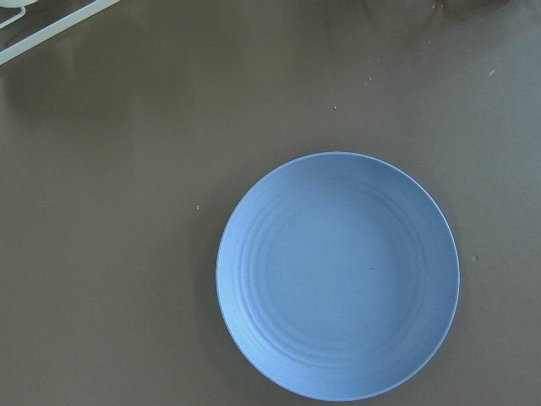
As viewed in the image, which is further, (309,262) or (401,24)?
(401,24)

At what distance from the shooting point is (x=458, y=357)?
0.385 m

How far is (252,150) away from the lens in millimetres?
392

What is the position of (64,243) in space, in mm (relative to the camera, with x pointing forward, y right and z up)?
(371, -195, -36)

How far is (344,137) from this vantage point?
40.0cm

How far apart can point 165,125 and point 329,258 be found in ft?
0.680

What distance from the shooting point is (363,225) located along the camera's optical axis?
1.273 ft

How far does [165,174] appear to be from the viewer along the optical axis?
1.259 feet

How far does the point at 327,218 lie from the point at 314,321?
0.100 meters

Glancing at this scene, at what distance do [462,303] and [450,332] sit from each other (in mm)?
32

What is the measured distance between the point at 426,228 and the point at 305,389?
189 mm

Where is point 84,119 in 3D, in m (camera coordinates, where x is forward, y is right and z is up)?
(0.383, -0.181, 0.084)

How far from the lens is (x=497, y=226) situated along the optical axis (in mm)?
400

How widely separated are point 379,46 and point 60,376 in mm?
449

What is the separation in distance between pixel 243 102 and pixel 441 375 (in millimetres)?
332

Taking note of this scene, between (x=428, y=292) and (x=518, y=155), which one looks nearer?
(x=428, y=292)

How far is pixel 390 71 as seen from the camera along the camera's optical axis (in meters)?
0.409

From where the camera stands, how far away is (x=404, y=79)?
0.409m

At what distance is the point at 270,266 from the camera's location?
377 millimetres

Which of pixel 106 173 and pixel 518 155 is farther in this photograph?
pixel 518 155

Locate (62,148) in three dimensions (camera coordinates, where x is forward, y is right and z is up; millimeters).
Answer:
(379, -201, 55)
